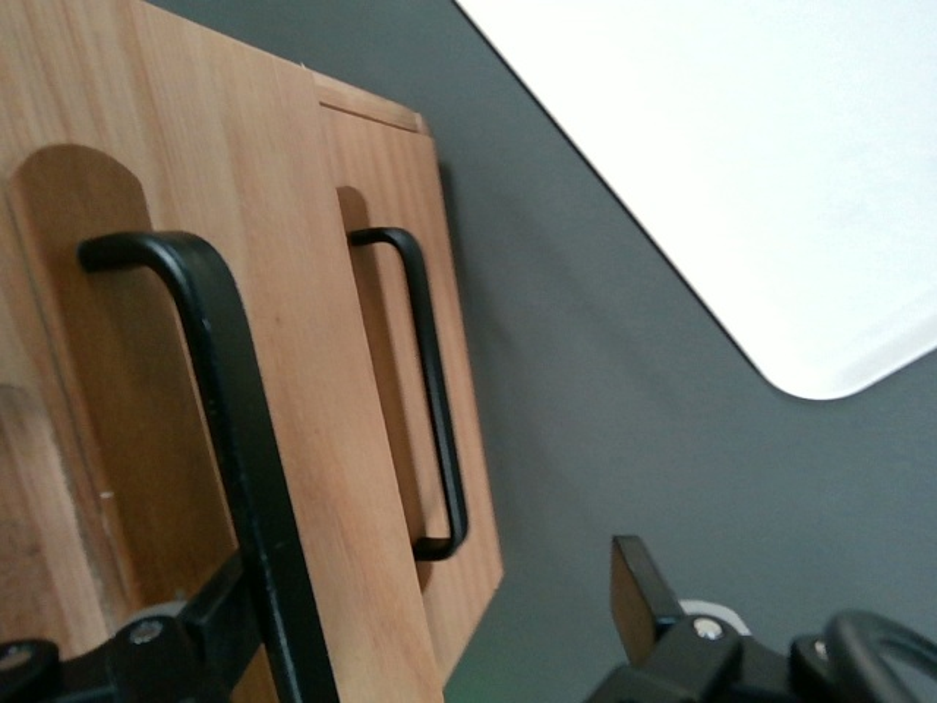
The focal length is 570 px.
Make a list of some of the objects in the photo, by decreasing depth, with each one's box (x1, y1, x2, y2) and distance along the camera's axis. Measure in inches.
- white tray: [458, 0, 937, 400], 12.0 in
- wooden cabinet: [0, 0, 501, 703], 5.4 in

